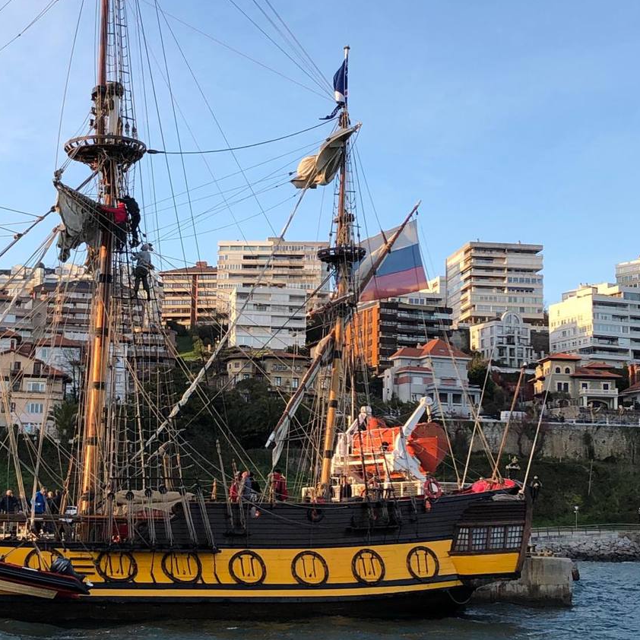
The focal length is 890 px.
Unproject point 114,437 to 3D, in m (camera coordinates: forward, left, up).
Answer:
(34.82, 8.03, -4.59)

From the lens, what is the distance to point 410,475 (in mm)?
34706

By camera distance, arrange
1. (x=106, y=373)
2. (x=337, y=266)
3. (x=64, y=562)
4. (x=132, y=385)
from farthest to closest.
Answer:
(x=132, y=385) > (x=337, y=266) > (x=106, y=373) > (x=64, y=562)

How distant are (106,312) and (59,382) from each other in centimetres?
4008

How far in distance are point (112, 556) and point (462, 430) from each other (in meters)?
49.9

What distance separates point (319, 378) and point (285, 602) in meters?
14.0

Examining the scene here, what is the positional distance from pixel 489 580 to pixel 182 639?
39.3ft

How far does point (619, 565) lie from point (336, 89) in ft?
110

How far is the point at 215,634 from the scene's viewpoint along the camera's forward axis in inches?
1106

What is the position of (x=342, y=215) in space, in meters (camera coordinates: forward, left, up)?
(42.06, -1.06, 4.93)

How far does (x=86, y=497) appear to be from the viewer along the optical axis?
32463mm

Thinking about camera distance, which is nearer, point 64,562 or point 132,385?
point 64,562

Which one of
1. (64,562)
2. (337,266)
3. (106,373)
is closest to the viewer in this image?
(64,562)

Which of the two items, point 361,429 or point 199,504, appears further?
point 361,429

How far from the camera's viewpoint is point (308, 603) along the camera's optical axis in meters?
31.1

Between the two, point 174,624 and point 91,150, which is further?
point 91,150

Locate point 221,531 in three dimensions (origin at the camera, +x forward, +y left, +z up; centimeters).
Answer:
(3112, 344, -740)

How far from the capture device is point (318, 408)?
133 ft

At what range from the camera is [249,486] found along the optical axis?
107 feet

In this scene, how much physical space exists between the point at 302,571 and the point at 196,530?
4014 millimetres

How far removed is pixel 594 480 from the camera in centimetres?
7147

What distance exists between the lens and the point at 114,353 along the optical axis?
34717 millimetres

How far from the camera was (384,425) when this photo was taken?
136 ft
